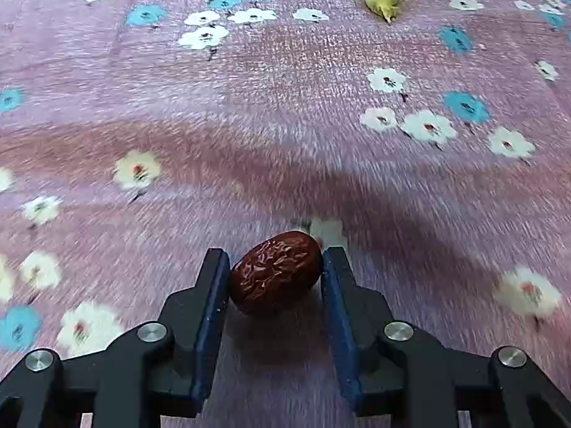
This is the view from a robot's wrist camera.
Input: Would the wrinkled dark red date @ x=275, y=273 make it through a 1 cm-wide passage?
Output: no
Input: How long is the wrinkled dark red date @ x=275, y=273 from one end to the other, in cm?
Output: It's 3.2 cm long.
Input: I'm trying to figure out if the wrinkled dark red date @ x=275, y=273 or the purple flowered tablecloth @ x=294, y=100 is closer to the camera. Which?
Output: I'd say the wrinkled dark red date.
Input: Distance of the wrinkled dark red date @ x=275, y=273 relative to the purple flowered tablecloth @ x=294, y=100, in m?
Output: Approximately 0.091 m.
